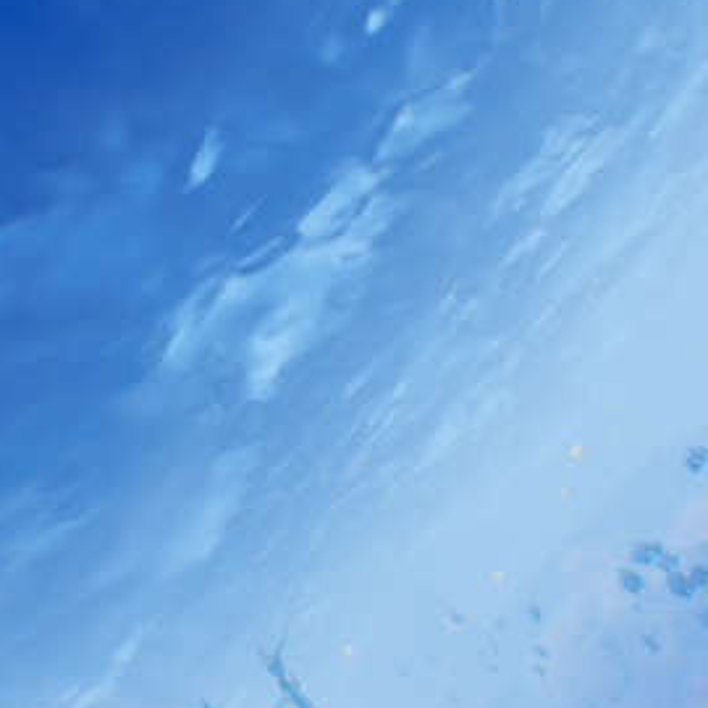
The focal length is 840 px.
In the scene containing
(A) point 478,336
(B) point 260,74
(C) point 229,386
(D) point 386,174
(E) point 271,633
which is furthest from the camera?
(E) point 271,633

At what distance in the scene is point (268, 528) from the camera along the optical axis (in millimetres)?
27560

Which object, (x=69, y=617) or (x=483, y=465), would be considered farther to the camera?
(x=483, y=465)

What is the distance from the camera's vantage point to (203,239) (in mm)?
14027

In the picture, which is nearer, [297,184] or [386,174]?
[297,184]

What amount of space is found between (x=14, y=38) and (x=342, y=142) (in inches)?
279

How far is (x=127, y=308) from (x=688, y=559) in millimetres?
22136

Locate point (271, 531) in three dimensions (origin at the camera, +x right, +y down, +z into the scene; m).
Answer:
(-2.86, 6.02, 27.96)

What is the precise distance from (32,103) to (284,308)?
28.3 feet

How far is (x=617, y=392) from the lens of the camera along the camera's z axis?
73479mm

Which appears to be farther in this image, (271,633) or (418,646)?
(418,646)

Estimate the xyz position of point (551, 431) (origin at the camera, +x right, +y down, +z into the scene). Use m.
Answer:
(13.99, 5.69, 60.80)

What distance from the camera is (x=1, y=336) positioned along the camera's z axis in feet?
39.2

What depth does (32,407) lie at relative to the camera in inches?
536

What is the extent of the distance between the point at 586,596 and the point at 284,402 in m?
20.2

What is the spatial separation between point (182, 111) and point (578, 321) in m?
32.1

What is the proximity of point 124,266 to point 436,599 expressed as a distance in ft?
136

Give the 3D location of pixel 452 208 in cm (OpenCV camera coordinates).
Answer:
(233, -350, 2079)

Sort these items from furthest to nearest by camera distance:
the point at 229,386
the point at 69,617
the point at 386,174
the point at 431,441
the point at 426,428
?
the point at 431,441 → the point at 426,428 → the point at 69,617 → the point at 229,386 → the point at 386,174

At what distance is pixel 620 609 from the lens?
30194 mm

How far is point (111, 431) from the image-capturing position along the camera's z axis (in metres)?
16.0

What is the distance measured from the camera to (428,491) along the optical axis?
141 feet

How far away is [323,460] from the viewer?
88.2 feet
